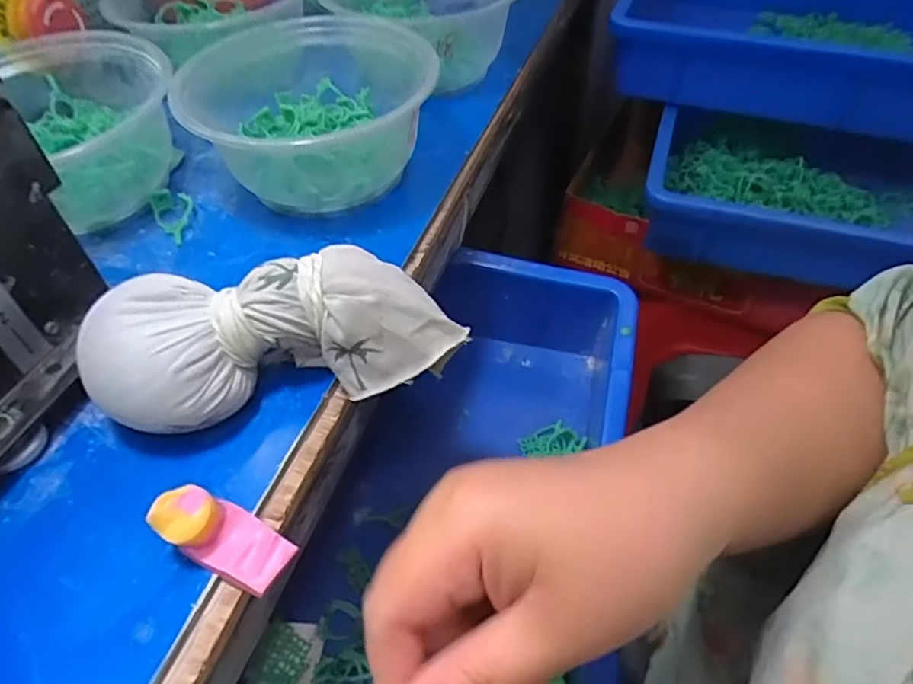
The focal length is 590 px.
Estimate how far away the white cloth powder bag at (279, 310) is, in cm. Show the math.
Edges: (83, 387), (462, 325)
True span ~ 15.8 cm
Apparent span = sqrt((462 - 83)**2 + (387 - 325)**2) = 384 px
Depth = focal length * true span / apparent span = 590 * 15.8 / 384 = 24.3 cm
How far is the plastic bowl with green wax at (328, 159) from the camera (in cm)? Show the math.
Edges: (167, 93), (432, 93)
True span ~ 15.2 cm
Apparent span = 432 - 167 = 265 px
Depth = focal length * true span / apparent span = 590 * 15.2 / 265 = 33.8 cm
